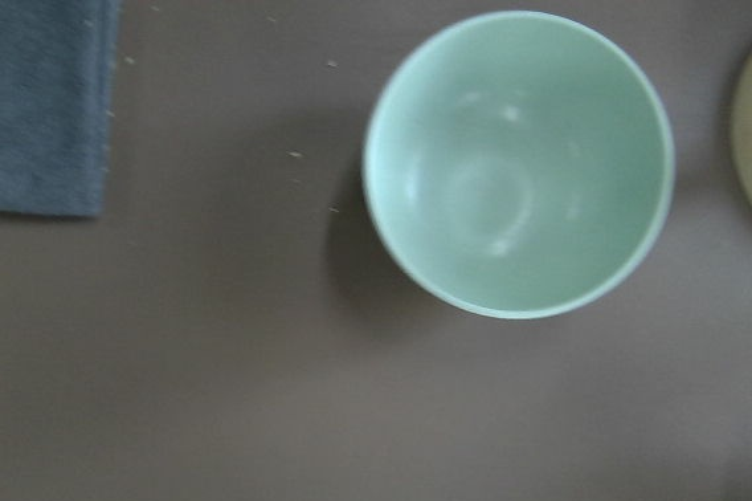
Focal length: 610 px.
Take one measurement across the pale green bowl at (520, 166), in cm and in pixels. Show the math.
Real size: about 13.6 cm
Edge pixels: (364, 165), (673, 165)
Size in the image = 673 - 364 = 309 px
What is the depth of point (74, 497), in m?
0.303
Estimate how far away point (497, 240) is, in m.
0.315
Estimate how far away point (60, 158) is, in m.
0.303
